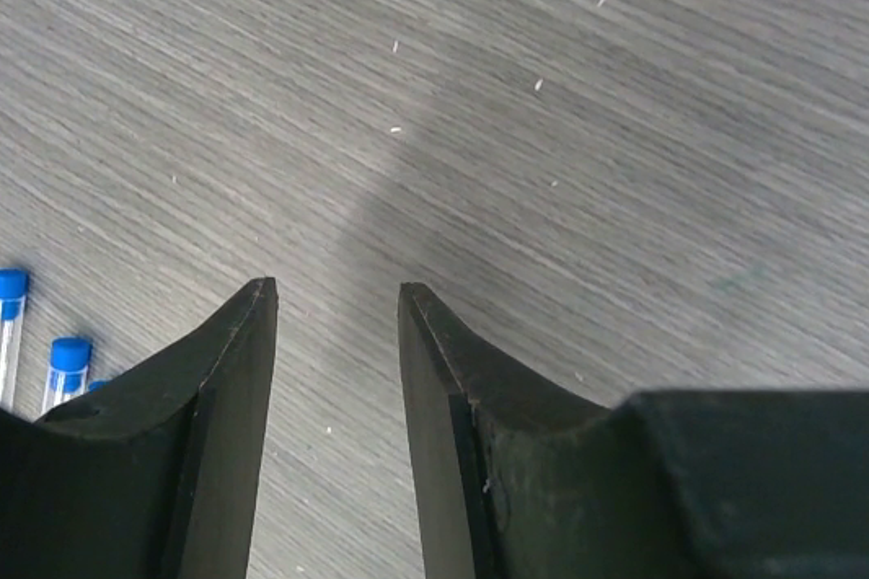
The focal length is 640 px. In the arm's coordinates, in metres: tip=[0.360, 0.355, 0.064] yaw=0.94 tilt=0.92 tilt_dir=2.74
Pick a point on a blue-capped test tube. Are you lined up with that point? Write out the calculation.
Blue-capped test tube: pixel (7, 284)
Where the gripper would land, going straight down: (385, 279)
Offset right in the image ≈ -0.136 m
Offset up in the image ≈ -0.003 m
Image right, in the arm's axes = (cos(yaw), sin(yaw)) = (cos(0.94), sin(0.94)) = (0.590, 0.808)
Image up, in the arm's axes = (-sin(yaw), cos(yaw)) = (-0.808, 0.590)
Move = offset right · image right + offset up · image up = -0.136 · (0.590, 0.808) + (-0.003) · (-0.808, 0.590) = (-0.078, -0.112) m
New position = tip + move = (0.360, 0.355) + (-0.078, -0.112) = (0.282, 0.243) m
Length of the move = √((-0.078)² + (-0.112)²) = 0.136 m
Lined up (within 0.02 m)? 0.136 ≥ 0.02, so no
